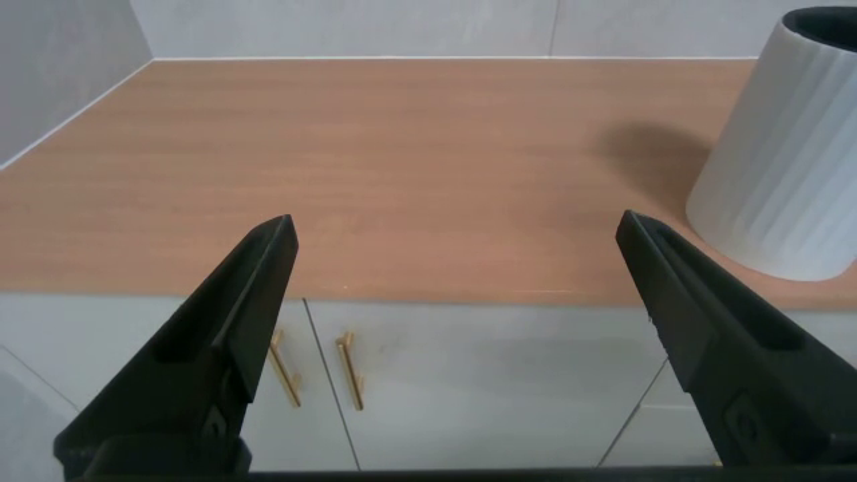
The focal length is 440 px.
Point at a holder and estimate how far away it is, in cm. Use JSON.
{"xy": [790, 147], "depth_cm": 35.6}
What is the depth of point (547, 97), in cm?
71.2
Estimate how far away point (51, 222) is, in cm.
48.8
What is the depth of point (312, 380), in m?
0.551
